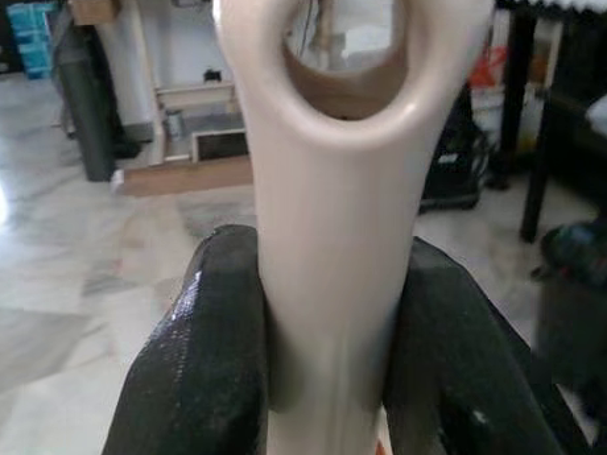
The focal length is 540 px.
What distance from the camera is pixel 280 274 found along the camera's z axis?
0.230ft

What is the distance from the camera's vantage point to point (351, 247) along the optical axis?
2.55 inches

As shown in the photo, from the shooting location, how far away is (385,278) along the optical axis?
0.07m

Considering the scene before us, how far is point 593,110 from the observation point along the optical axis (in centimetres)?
111.9

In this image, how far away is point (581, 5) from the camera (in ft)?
4.10

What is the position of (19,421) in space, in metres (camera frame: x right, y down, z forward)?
(-0.563, 0.385, 1.051)

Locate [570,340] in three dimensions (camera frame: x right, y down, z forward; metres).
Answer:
(0.491, 0.208, 1.012)

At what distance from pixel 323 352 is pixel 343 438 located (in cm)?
2.2

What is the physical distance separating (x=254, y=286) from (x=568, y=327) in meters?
1.07

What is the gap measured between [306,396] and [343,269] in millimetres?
24

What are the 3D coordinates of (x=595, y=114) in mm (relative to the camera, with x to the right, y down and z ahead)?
(595, -232, 1110)

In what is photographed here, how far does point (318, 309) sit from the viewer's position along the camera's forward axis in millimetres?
70

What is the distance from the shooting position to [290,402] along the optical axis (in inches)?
3.20

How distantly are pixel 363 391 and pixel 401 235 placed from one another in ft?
0.09

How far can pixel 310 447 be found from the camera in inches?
3.45

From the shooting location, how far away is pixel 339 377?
7.8cm
